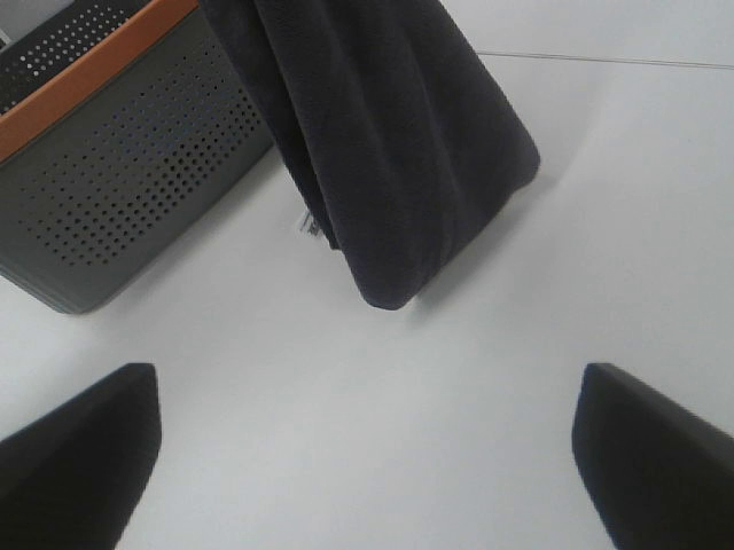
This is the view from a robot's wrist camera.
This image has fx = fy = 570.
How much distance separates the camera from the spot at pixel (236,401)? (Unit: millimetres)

It's 441 millimetres away.

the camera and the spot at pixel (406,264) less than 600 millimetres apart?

yes

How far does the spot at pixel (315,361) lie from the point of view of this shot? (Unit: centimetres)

About 43.8 centimetres.

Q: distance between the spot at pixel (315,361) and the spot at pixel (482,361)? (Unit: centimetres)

Straight line: 12.6 centimetres.

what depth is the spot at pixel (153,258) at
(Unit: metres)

Around 0.570 metres.

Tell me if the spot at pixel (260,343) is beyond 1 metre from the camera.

no

